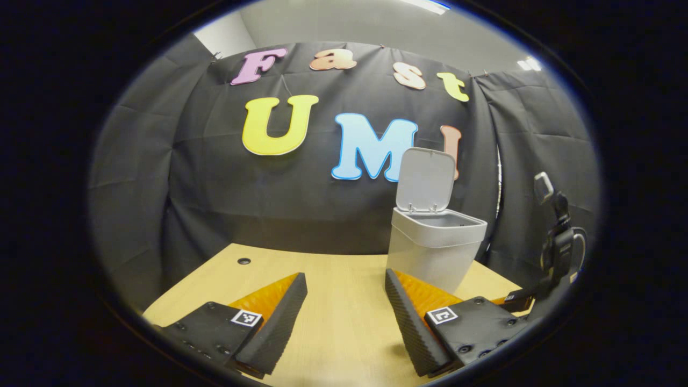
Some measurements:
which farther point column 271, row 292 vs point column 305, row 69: point column 305, row 69
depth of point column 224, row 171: 61.6 cm
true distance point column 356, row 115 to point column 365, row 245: 62.9 cm
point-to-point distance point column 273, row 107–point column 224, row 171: 37.7 cm
